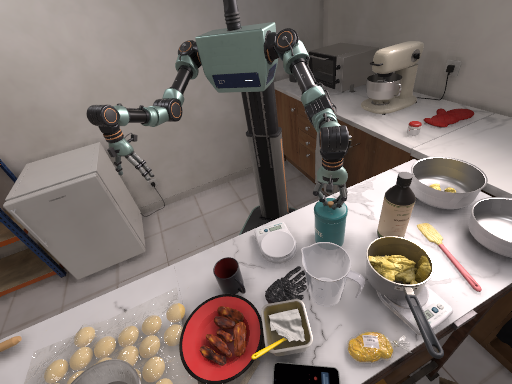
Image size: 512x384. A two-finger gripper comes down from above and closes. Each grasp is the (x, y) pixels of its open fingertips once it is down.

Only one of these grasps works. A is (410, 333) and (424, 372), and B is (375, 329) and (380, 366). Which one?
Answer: B

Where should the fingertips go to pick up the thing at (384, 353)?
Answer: [[369, 329], [375, 367]]

